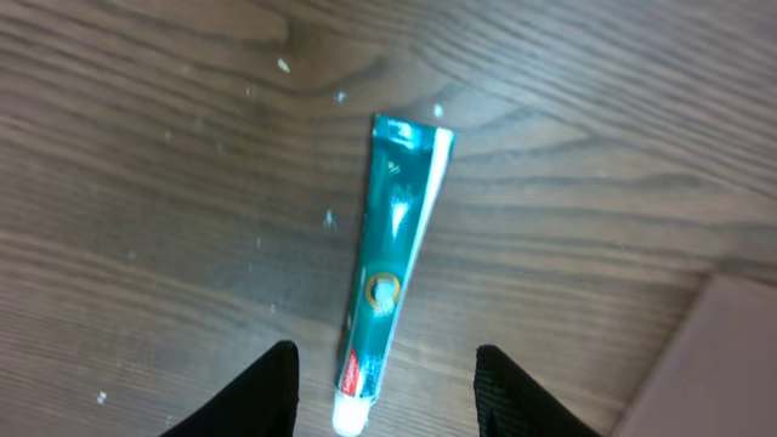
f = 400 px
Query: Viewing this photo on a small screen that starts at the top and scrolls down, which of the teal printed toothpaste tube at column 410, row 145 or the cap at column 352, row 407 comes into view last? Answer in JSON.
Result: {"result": "the cap"}
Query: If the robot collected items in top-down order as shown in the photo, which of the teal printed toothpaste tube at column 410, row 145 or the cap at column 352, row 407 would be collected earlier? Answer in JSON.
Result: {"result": "the teal printed toothpaste tube"}
